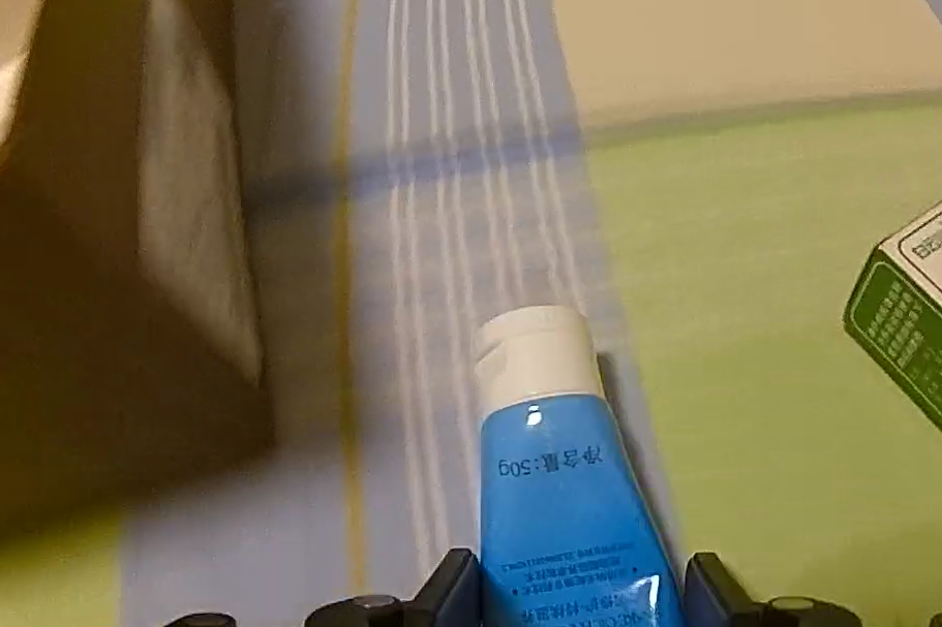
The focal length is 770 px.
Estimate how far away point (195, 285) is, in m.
0.152
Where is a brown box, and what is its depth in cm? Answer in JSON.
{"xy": [56, 345], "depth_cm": 11.8}
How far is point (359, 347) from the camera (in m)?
0.203
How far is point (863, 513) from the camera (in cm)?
17.7
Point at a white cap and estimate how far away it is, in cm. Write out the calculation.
Pixel: (539, 349)
Edges: (473, 367), (593, 347)
Apparent size = √((593 - 473)² + (367 - 347)²) = 122 px
Real size ≈ 2.7 cm
Depth = focal length · real size / apparent size = 770 · 2.7 / 122 = 17.0 cm
